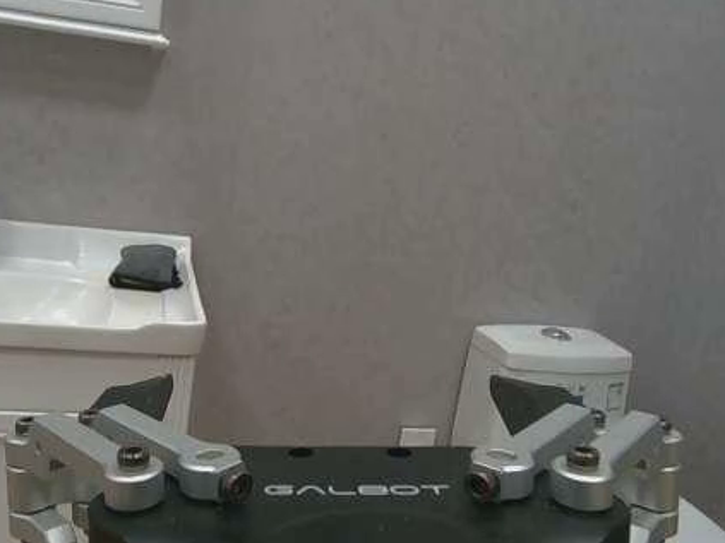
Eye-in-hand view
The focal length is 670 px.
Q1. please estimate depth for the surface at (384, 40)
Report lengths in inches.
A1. 52.3

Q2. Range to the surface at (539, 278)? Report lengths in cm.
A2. 157.9

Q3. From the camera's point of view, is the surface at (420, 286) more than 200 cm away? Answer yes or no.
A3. no

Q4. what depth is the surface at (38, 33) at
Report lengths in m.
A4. 1.131

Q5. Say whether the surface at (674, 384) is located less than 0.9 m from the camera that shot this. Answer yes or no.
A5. no

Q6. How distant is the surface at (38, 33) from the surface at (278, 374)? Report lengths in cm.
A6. 83.1

